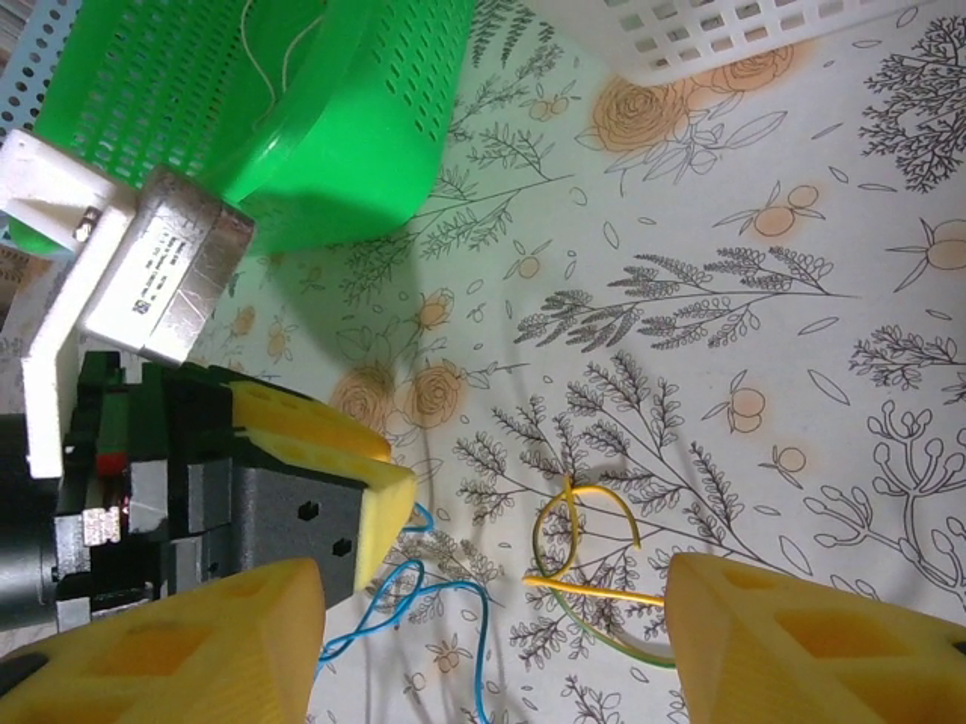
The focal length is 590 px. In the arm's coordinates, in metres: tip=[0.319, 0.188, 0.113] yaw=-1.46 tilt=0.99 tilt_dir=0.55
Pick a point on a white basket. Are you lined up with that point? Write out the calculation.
White basket: pixel (655, 41)
Where the gripper would land if lowered vertically: (680, 598)
Error right in the image ≈ 0.030 m (measured parallel to the ground, though from here the point appears left of the landing spot)
Error up in the image ≈ 0.166 m
Image right, in the arm's axes = (cos(yaw), sin(yaw)) = (cos(-1.46), sin(-1.46)) = (0.111, -0.994)
Image up, in the arm's axes = (-sin(yaw), cos(yaw)) = (0.994, 0.111)
Move = error right × image right + error up × image up = 0.030 × (0.111, -0.994) + 0.166 × (0.994, 0.111) = (0.168, -0.011) m
Target = tip + move = (0.319, 0.188) + (0.168, -0.011) = (0.487, 0.177) m
Length of the move = √(0.168² + (-0.011)²) = 0.168 m
Lined up (within 0.02 m)? 0.168 ≥ 0.02, so no
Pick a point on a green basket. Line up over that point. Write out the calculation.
Green basket: pixel (156, 83)
Where the gripper would land if lowered vertically: (680, 598)
Error right in the image ≈ -0.266 m
Error up in the image ≈ 0.313 m
Image right, in the arm's axes = (cos(yaw), sin(yaw)) = (cos(-1.46), sin(-1.46)) = (0.111, -0.994)
Image up, in the arm's axes = (-sin(yaw), cos(yaw)) = (0.994, 0.111)
Move = error right × image right + error up × image up = -0.266 × (0.111, -0.994) + 0.313 × (0.994, 0.111) = (0.282, 0.299) m
Target = tip + move = (0.319, 0.188) + (0.282, 0.299) = (0.601, 0.487) m
Length of the move = √(0.282² + 0.299²) = 0.411 m
Lined up to begin with (within 0.02 m)? 0.411 ≥ 0.02, so no
